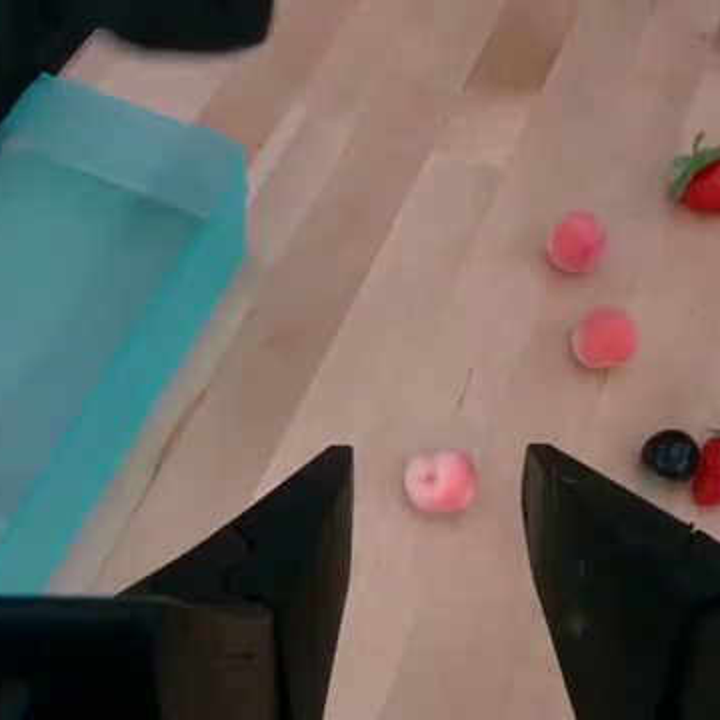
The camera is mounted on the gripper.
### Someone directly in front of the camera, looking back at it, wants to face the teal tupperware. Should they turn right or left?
Right

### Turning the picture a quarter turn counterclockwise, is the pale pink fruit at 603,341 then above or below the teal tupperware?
Above

